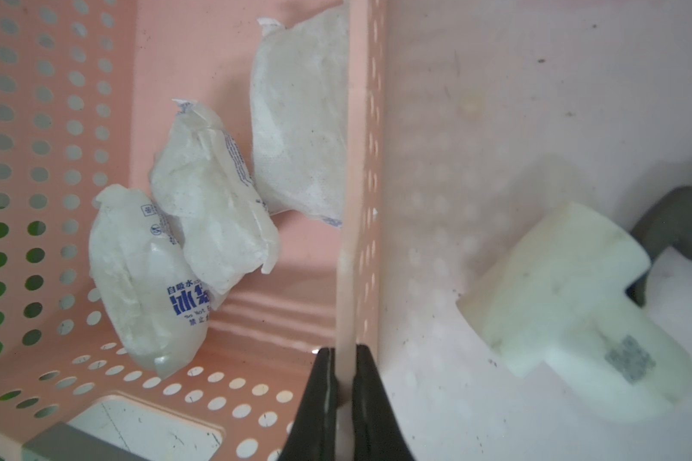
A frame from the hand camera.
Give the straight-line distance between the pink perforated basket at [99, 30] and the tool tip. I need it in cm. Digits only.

25.1

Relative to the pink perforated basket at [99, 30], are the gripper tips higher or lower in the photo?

lower

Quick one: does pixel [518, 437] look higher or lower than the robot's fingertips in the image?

lower

